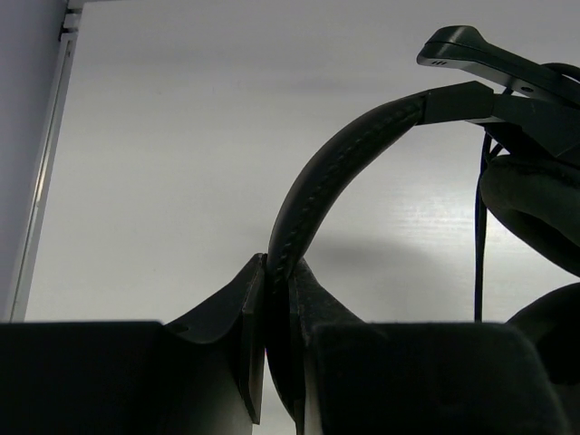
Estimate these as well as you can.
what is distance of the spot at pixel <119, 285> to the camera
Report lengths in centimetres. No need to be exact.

39 centimetres.

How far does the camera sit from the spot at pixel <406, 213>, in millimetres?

Around 351 millimetres.

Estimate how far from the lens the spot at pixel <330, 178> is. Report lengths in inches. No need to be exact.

The depth is 5 inches.

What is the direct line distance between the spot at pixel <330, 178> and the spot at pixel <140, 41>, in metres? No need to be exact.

About 0.45 metres apart.

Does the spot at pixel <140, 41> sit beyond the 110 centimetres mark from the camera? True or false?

False.

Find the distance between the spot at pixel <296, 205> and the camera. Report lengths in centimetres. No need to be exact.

It's 12 centimetres away.

